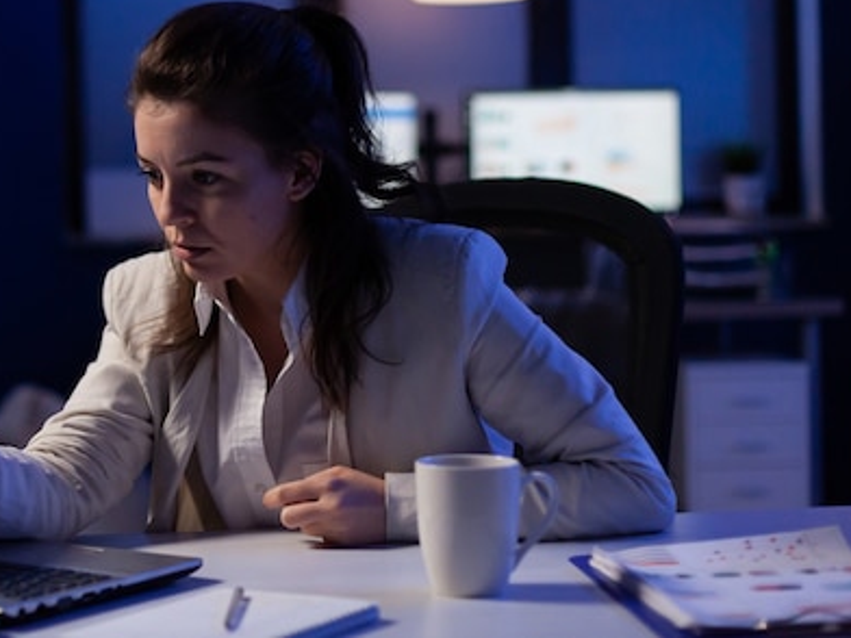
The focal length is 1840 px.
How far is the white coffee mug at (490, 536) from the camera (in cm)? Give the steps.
Opposite edges: (483, 454), (483, 597)
True span: about 10.3 cm
Span in pixels = 597 - 454 = 143 px
Depth = focal length * true span / span in pixels = 1840 * 10.3 / 143 = 132.5 cm
